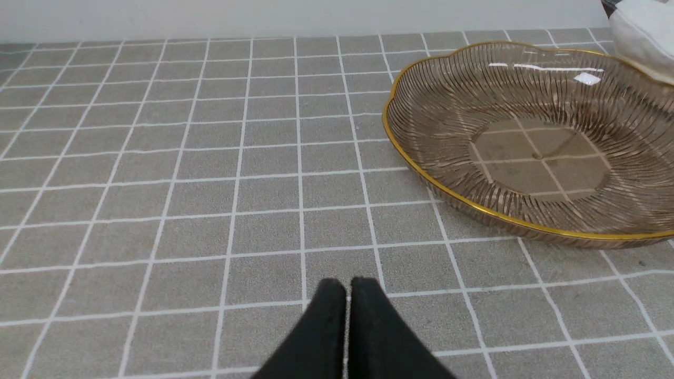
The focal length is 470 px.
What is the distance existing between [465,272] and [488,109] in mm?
191

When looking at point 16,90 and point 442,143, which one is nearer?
point 442,143

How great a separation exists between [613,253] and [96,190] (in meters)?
0.373

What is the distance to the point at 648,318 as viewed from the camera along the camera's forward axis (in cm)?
28.4

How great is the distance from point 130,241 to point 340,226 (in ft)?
0.470

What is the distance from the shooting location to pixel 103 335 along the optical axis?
27.2 cm

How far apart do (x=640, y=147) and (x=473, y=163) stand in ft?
0.455

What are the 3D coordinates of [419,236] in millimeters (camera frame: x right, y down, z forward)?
(56, 29, 330)

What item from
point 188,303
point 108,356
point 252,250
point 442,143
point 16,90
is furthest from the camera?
point 16,90

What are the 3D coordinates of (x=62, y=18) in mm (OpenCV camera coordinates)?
(-308, -197, 530)

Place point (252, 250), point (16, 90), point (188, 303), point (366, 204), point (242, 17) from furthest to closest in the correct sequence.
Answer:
point (242, 17), point (16, 90), point (366, 204), point (252, 250), point (188, 303)

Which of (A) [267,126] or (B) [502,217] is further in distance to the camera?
(A) [267,126]

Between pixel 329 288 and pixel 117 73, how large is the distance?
0.466m

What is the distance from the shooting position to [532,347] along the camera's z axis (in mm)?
269

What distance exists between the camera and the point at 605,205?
1.153 feet

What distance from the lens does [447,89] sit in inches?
17.20

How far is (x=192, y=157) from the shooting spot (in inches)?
15.44

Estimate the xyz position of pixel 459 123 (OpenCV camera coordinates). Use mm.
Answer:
(108, -64, 425)

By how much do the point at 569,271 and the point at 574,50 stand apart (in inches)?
8.87

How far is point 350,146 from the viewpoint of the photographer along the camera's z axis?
1.337ft

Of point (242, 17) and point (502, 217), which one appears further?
point (242, 17)

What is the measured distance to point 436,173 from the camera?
37.3 cm

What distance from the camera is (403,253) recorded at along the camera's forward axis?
0.319 metres
